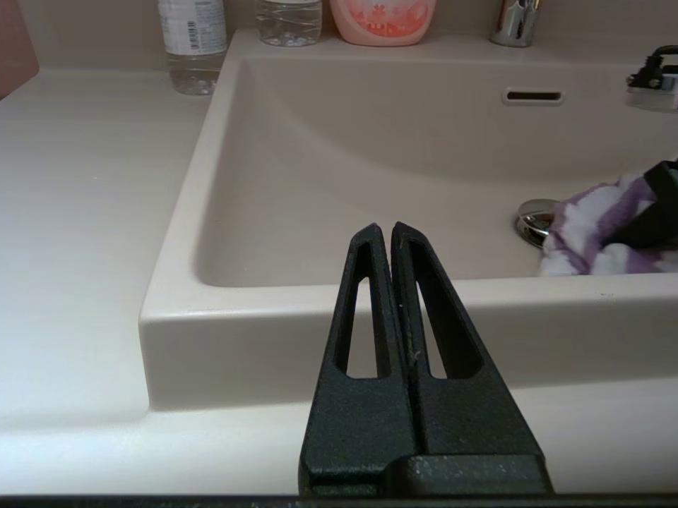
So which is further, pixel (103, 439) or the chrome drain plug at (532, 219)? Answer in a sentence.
Of the pair pixel (103, 439) and the chrome drain plug at (532, 219), the one farther out is the chrome drain plug at (532, 219).

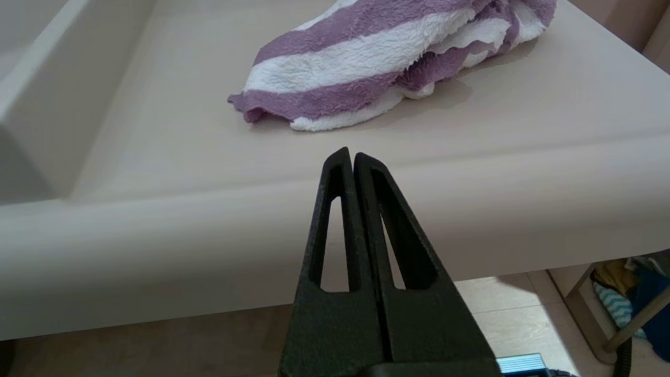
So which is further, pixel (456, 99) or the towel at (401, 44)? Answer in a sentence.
Of the pair pixel (456, 99) and the towel at (401, 44), the one farther out is pixel (456, 99).

